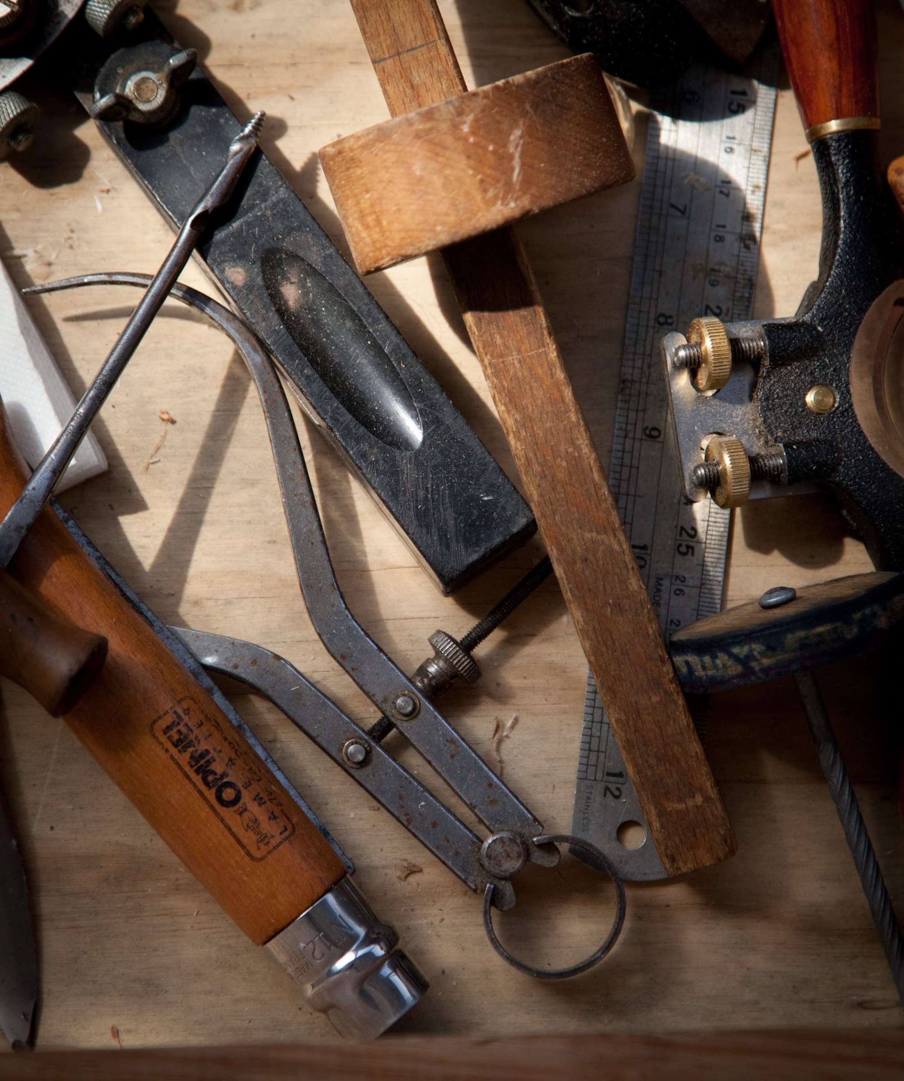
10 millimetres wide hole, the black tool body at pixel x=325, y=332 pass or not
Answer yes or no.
No.
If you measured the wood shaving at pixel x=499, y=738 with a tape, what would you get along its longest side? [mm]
13 millimetres.
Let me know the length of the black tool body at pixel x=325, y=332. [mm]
140 millimetres.
